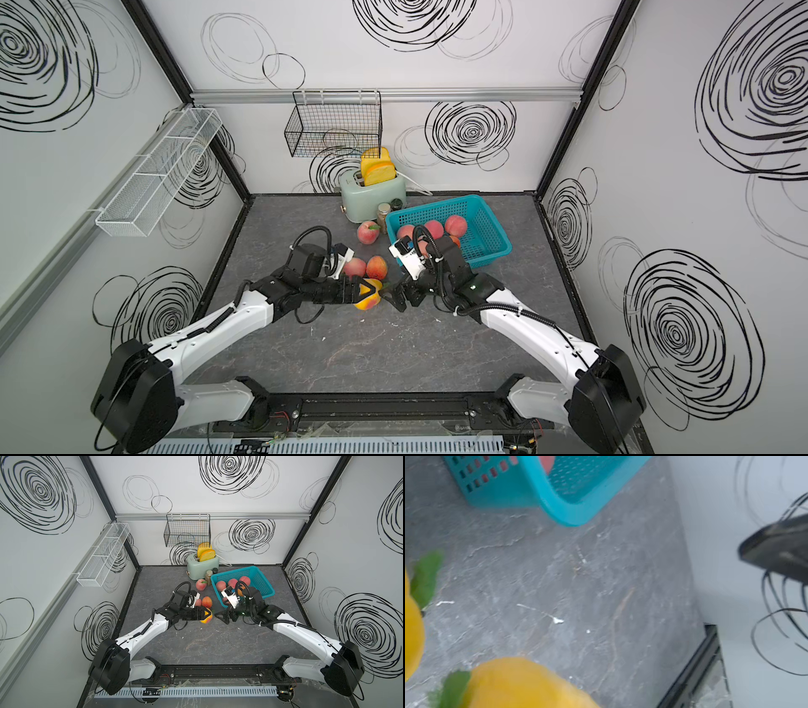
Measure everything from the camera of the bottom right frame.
depth to the spot at x=592, y=676:
372 millimeters
the spot at x=536, y=680 camera range:
81 millimeters
distance from camera to the spot at x=744, y=482:
664 millimeters
the spot at x=441, y=584 camera range:
216 millimeters
front-most of the spot at x=730, y=568, the spot at x=575, y=541:
the spot at x=575, y=541
the spot at x=614, y=616 distance to camera:
426 millimeters
